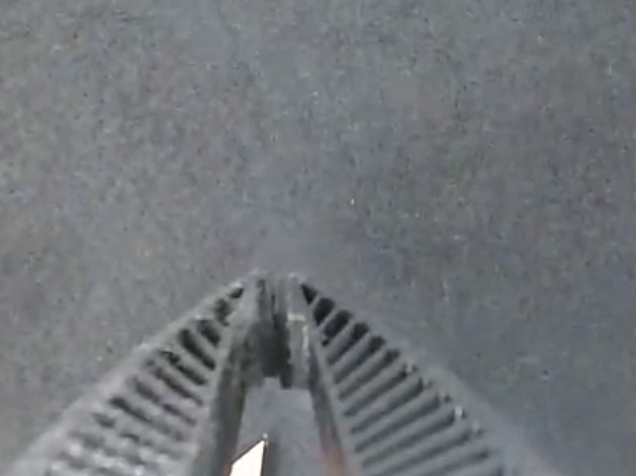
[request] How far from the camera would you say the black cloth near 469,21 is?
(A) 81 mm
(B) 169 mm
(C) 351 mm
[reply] (B) 169 mm
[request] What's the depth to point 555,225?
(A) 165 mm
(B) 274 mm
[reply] (A) 165 mm
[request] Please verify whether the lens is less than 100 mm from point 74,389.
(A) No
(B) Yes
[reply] (A) No
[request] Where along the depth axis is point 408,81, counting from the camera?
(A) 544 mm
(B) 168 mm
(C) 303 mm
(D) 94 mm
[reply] (B) 168 mm
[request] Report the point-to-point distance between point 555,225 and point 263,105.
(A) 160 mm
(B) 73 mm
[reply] (B) 73 mm
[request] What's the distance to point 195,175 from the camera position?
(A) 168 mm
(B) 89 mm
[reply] (A) 168 mm
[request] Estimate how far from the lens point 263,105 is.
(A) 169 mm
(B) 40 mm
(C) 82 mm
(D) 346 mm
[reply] (A) 169 mm
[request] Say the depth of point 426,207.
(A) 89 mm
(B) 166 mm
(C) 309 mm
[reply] (B) 166 mm
